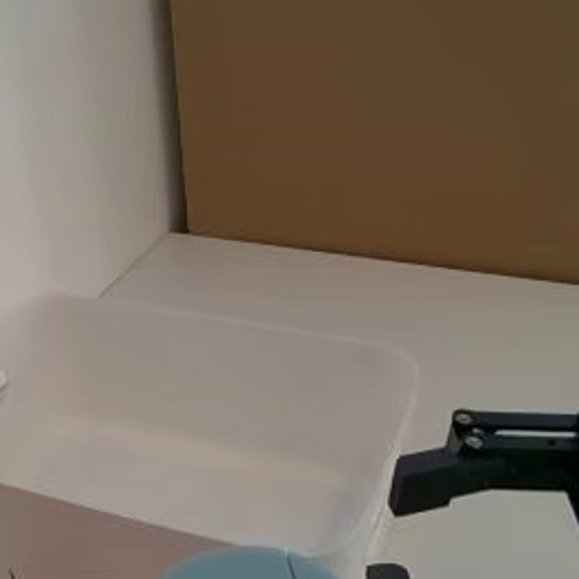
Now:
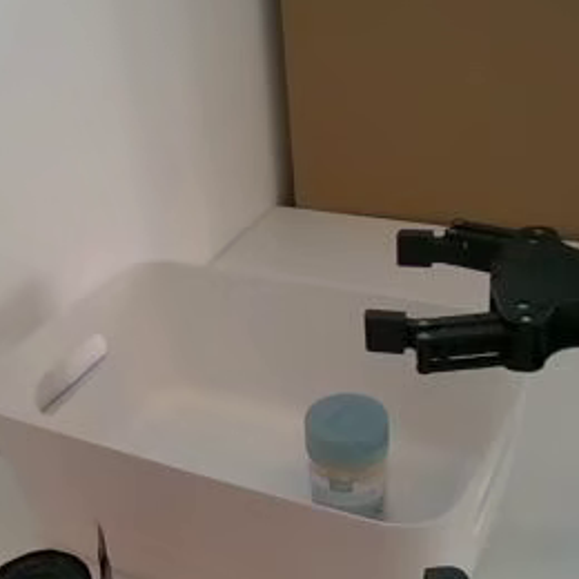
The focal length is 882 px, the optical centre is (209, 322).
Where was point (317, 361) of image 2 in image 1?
[217, 391]
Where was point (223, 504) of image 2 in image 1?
[132, 539]
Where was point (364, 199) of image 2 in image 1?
[256, 226]
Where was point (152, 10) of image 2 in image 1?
[48, 43]
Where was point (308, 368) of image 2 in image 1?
[208, 397]
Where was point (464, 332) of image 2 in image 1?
moved
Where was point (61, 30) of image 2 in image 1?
out of view
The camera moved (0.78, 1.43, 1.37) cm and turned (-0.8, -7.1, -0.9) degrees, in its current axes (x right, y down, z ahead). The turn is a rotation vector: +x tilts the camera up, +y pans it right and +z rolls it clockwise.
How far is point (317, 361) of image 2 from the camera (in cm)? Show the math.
Same point in image 1: (217, 391)
Lens distortion: small
Corrected for the turn = (217, 391) rotated by (0.8, 7.1, 0.9) degrees = (326, 380)
Parallax in y = 380 - 361 = 19 px
Pixels from centre = 380 - 322 = 58 px
Depth = (focal length * move down - pixels from centre * move ahead) / parallax = (882 * 1.43 - 58 * 1.37) / 19 = (1261.26 - 79.46) / 19 = 1181.8 / 19 = 62.2 cm
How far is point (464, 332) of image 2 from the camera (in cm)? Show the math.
Same point in image 1: it moved, so can't triangulate
Estimated depth ~ 37.0 cm
